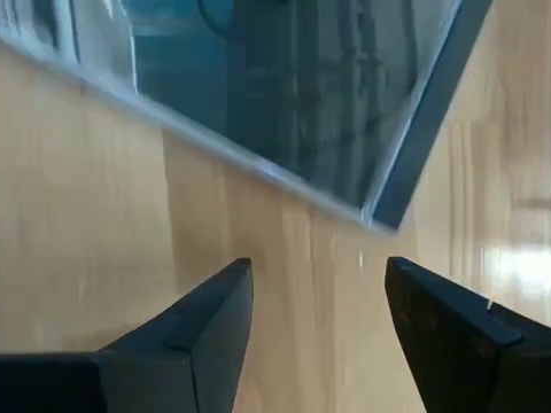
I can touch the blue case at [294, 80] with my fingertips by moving 0.3in to the left, 2.1in up and 1.2in forward.
